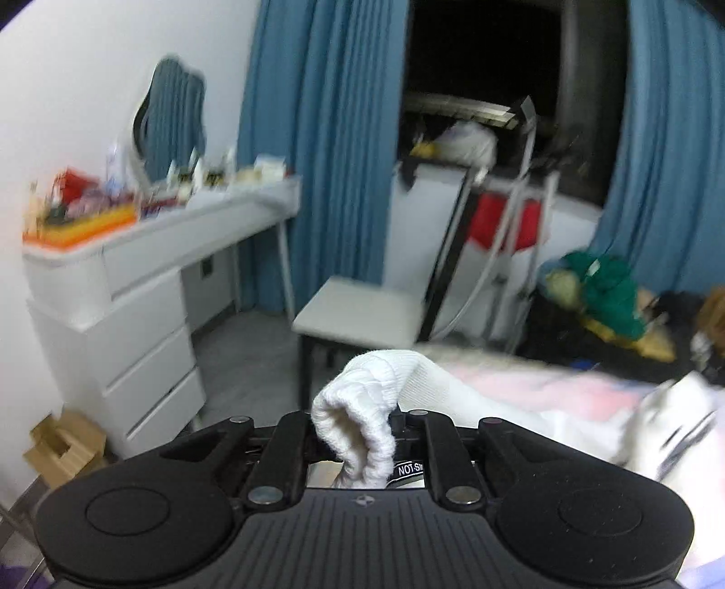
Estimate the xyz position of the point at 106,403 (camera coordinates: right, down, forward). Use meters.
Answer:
(-0.745, 0.246, 0.770)

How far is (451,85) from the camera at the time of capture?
159.0cm

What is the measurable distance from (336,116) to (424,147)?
0.54 meters

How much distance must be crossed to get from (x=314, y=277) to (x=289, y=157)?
0.74m

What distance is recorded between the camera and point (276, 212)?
4.878 ft

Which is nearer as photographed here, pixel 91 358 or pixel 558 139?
pixel 91 358

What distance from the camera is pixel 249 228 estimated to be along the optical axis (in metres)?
1.31

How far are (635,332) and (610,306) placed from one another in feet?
0.53

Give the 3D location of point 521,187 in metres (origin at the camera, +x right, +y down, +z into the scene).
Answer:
(0.565, -0.465, 1.041)

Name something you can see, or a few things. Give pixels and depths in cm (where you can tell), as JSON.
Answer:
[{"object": "cardboard box", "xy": [59, 444]}, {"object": "white dresser", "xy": [136, 326], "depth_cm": 83.5}, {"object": "white chair", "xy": [362, 312], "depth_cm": 128.3}, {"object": "waistband", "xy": [362, 407]}]

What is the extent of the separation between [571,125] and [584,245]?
0.71 m

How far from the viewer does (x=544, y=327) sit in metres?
1.35

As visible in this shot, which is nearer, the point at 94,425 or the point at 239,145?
the point at 94,425

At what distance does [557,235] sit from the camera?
163.1 centimetres

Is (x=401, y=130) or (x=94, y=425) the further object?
(x=401, y=130)

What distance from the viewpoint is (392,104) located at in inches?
59.67

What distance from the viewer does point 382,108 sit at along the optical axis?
1538 mm

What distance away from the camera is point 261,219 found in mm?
1384
